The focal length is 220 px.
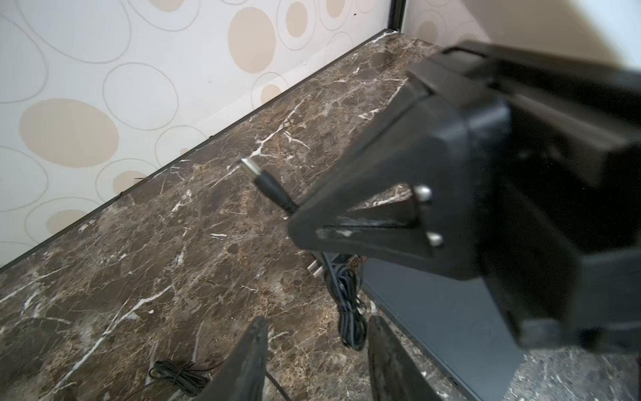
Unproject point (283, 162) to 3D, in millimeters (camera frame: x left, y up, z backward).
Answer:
(61, 63, -401)

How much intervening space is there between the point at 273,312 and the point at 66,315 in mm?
285

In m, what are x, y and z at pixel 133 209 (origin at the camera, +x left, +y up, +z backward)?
(0.315, -0.014, -0.384)

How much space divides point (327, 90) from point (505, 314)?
19.61 inches

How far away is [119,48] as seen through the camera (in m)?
0.33

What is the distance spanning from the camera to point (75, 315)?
0.30 metres

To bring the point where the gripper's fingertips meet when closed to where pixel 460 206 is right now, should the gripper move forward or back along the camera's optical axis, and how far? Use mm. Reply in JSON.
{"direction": "back", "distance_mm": 24}

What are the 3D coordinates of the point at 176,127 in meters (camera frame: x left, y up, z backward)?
(0.276, 0.133, -0.440)

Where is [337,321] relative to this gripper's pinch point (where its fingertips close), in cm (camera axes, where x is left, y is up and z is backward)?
(-2.4, -8.3, -17.0)

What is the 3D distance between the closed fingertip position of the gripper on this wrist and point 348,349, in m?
0.19

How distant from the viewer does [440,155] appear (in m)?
0.06

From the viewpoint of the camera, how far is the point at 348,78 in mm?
512

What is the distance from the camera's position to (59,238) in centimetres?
36.8

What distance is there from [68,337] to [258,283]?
24.9 centimetres

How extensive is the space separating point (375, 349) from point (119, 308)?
14.47 inches

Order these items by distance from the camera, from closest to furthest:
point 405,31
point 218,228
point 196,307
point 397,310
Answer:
point 397,310 < point 196,307 < point 218,228 < point 405,31

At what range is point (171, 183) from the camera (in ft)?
1.33

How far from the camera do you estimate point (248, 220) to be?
348 millimetres

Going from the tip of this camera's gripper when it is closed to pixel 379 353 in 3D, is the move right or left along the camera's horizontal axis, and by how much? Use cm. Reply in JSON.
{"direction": "right", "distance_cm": 2.2}

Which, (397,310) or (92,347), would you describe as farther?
(92,347)

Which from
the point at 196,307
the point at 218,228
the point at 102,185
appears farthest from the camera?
the point at 102,185

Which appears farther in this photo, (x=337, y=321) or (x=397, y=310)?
(x=337, y=321)

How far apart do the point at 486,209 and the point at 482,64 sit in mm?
44

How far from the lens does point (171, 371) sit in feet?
0.79

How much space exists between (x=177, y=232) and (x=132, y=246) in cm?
7.0

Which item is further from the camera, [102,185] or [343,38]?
[343,38]

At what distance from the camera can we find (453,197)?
0.227 feet
